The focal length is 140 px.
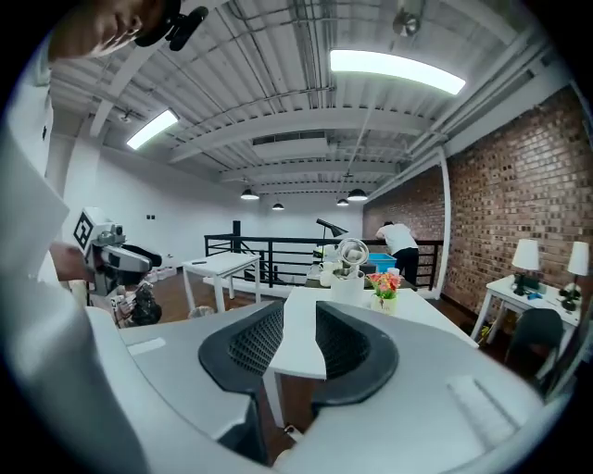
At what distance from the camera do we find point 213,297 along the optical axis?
2.010m

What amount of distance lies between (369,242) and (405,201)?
2173 millimetres

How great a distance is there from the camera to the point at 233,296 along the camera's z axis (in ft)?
6.800

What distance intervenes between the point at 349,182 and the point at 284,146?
3593 millimetres

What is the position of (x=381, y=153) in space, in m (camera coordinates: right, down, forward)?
(1.834, -1.775, 2.550)

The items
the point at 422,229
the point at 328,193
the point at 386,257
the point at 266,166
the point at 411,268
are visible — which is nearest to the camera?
the point at 386,257

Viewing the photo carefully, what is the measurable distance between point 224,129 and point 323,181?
3.851 m

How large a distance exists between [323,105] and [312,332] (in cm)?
263.0

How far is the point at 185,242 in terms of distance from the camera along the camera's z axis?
316.7 cm

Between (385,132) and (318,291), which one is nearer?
(318,291)

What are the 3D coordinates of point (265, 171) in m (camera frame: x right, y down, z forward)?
(-0.950, -1.841, 3.872)

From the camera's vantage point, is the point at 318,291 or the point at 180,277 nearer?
the point at 318,291

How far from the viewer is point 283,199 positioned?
5.456 metres

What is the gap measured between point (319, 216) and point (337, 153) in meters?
2.499

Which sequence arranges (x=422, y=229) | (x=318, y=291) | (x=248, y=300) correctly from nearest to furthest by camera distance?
(x=318, y=291) → (x=248, y=300) → (x=422, y=229)

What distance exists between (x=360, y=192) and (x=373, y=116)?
1.788 meters

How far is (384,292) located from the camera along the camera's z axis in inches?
20.95

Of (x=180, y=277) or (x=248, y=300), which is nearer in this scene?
(x=248, y=300)

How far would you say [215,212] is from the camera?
4211 millimetres

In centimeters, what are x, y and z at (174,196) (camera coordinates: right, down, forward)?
(-310.4, -94.2, 279.6)

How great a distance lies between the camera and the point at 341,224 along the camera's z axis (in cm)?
524.2

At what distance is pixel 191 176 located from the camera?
10.521ft

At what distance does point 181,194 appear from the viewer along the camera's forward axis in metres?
2.970
